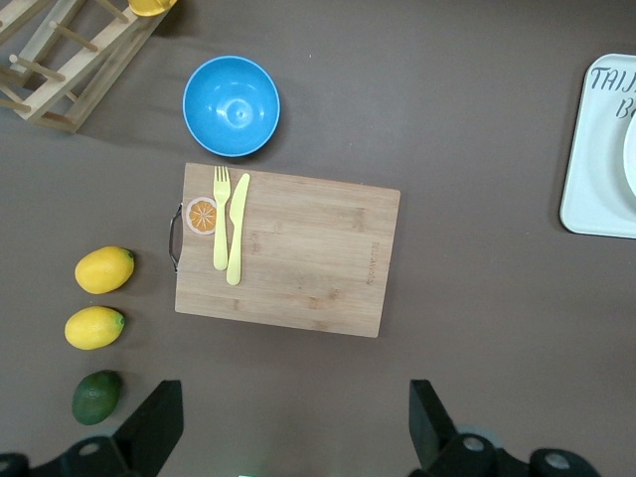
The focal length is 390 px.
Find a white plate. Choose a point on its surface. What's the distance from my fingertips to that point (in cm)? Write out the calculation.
Where the fingertips would meet: pixel (297, 388), depth ≈ 16.4 cm
White plate: pixel (599, 199), depth ≈ 59.5 cm
Ahead = object depth - fingertip depth = 59.5 - 16.4 = 43.1 cm
Right of the fingertips ≈ 44.4 cm
Down from the fingertips ≈ -13.0 cm
Total distance = sqrt(ahead^2 + right^2 + down^2) = sqrt(43.1^2 + 44.4^2 + (-13.0)^2) = 63.2 cm
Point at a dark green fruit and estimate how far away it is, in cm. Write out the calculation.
Pixel: (95, 397)
Edge pixels: (75, 393), (117, 401)
Size in the image = sqrt((117 - 75)^2 + (401 - 393)^2) = 43 px
True size ≈ 6.4 cm
Depth = focal length * true size / size in the image = 390 * 6.4 / 43 = 58.0 cm
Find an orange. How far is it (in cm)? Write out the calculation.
Pixel: (202, 208)
Edge pixels: (201, 197), (201, 234)
Size in the image = 234 - 197 = 37 px
True size ≈ 5.6 cm
Depth = focal length * true size / size in the image = 390 * 5.6 / 37 = 59.0 cm
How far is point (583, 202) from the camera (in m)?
0.595
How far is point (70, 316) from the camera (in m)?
0.622
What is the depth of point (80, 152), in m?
0.585
